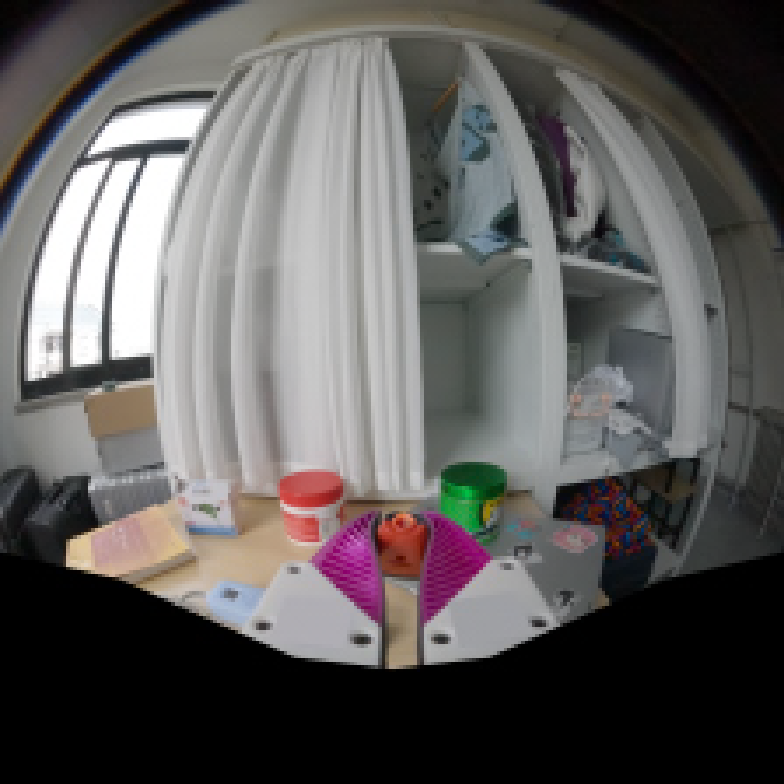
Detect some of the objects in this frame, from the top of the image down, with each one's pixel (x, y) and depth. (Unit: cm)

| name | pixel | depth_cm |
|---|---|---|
| white curtain | [288, 320] | 48.0 |
| small white box | [582, 435] | 53.4 |
| green plastic jar | [470, 491] | 34.8 |
| white jar with red lid | [313, 502] | 37.8 |
| small white box | [208, 505] | 38.1 |
| colorful patterned bag | [607, 505] | 63.8 |
| gray laptop | [561, 558] | 29.0 |

